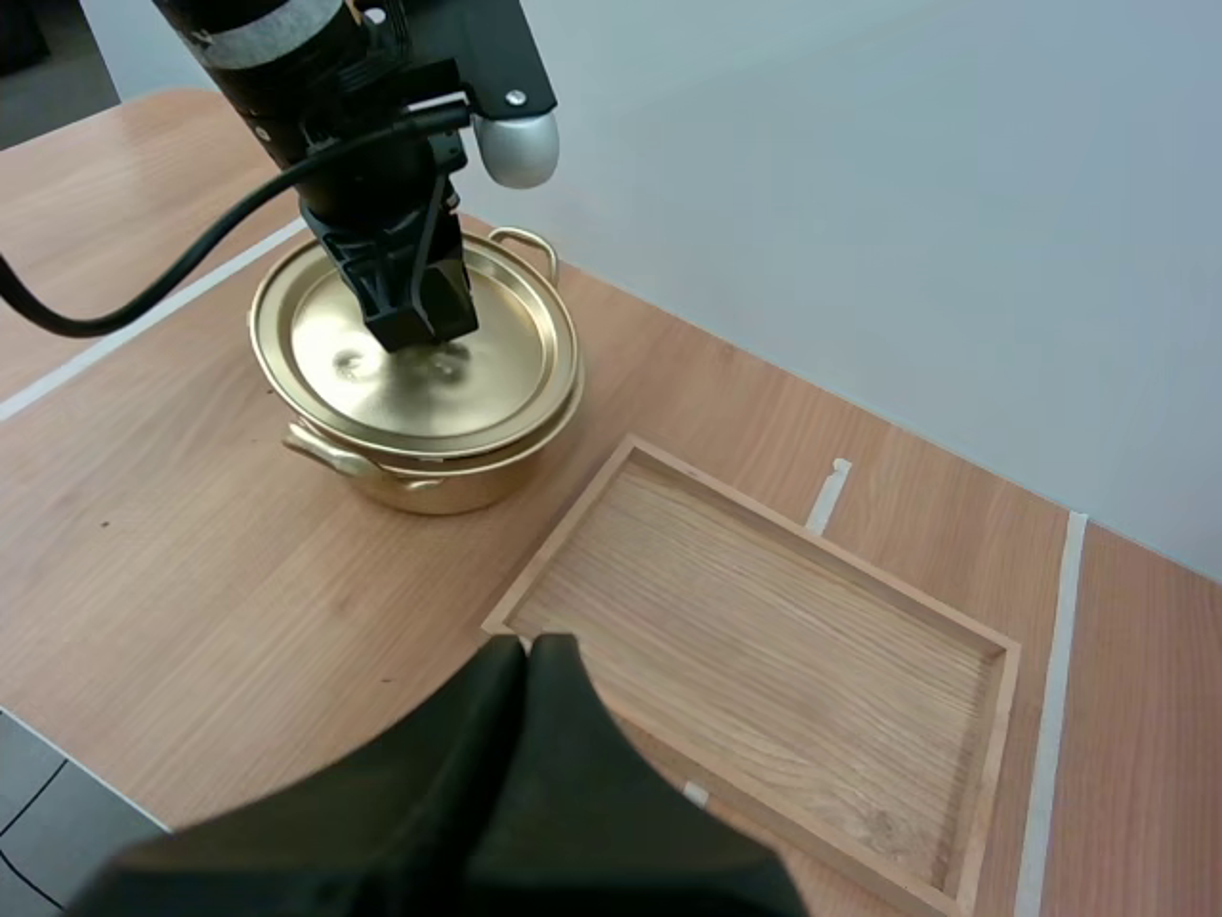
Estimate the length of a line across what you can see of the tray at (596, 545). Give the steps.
Actual size: about 26.0 cm
Opposite edges: (545, 544), (994, 798)
Size in pixels = sqrt((994 - 545)^2 + (798 - 544)^2) = 516 px
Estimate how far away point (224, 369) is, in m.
0.475
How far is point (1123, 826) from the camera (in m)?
0.389
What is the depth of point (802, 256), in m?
0.494
